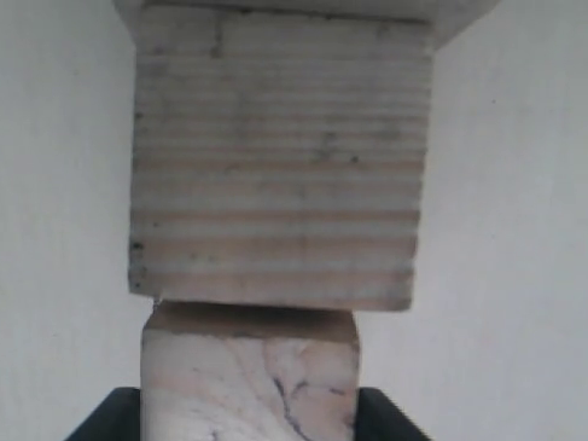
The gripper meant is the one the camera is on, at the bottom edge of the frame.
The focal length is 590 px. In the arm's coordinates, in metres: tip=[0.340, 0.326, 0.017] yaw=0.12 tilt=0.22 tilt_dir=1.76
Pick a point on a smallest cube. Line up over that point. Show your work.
Smallest cube: at (249, 435)
Where the gripper would land: (240, 425)
Gap right in the image ≈ 0.001 m
Gap up in the image ≈ 0.009 m
Image right, in the arm's axes = (cos(yaw), sin(yaw)) = (cos(0.12), sin(0.12)) = (0.993, 0.120)
Image up, in the arm's axes = (-sin(yaw), cos(yaw)) = (-0.120, 0.993)
Move = gap right × image right + gap up × image up = 0.001 × (0.993, 0.120) + 0.009 × (-0.120, 0.993) = (0.000, 0.009) m
New position = tip + move = (0.340, 0.326) + (0.000, 0.009) = (0.340, 0.335) m
Length of the move = √(0.000² + 0.009²) = 0.009 m
Lined up before the move (within 0.02 m)? 0.009 < 0.02, so yes
